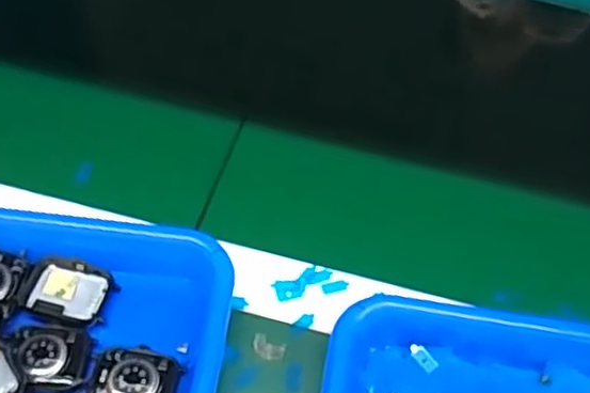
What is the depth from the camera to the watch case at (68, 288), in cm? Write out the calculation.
Edge pixels: (27, 279), (105, 304)
True span across the line of sight ≈ 4.5 cm
Span in pixels = √((105 − 27)² + (304 − 279)²) = 82 px
Focal length ≈ 700 px
Distance from the camera = focal length × true span / span in pixels = 700 × 4.5 / 82 = 38.4 cm
